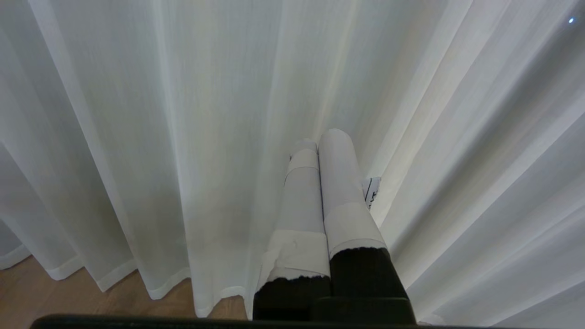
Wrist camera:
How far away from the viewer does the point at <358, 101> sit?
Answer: 48 centimeters
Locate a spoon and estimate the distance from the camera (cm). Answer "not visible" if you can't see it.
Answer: not visible
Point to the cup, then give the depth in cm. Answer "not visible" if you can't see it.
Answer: not visible
